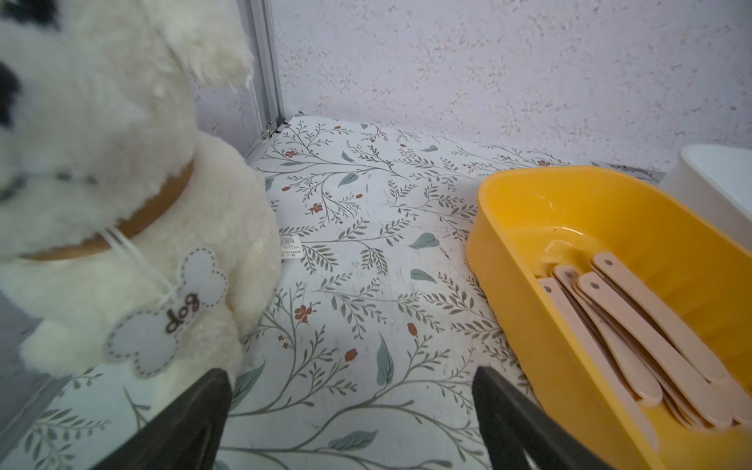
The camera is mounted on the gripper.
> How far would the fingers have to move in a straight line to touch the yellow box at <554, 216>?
I'd put it at 25.8 centimeters.
